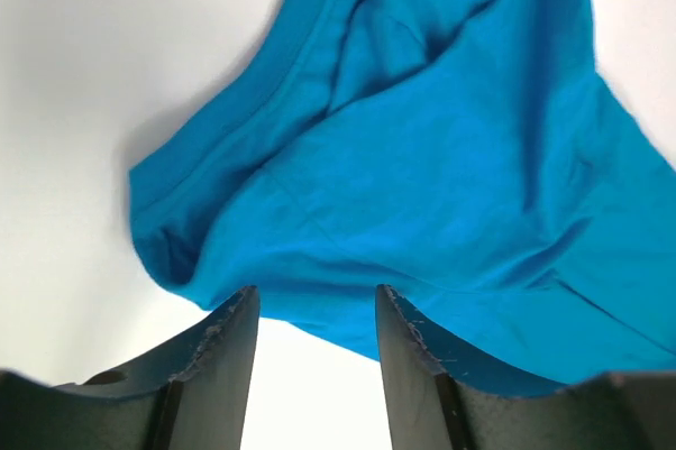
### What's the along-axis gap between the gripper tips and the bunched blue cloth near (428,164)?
3.7 inches.

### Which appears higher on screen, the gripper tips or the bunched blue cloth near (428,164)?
The bunched blue cloth near (428,164).

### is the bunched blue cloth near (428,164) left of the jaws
No.

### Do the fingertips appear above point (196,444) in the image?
Yes.

